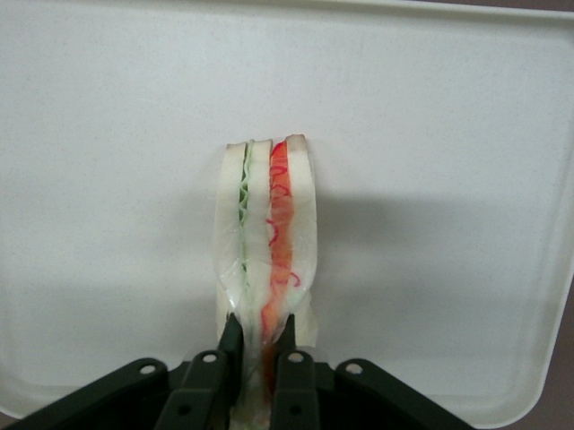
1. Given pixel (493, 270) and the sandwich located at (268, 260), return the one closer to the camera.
The sandwich located at (268, 260).
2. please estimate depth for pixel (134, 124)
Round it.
20 centimetres.
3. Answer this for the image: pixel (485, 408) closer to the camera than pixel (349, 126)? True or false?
False.
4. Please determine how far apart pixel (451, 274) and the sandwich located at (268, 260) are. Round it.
14 centimetres.
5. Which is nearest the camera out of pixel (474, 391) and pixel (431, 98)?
Pixel (431, 98).
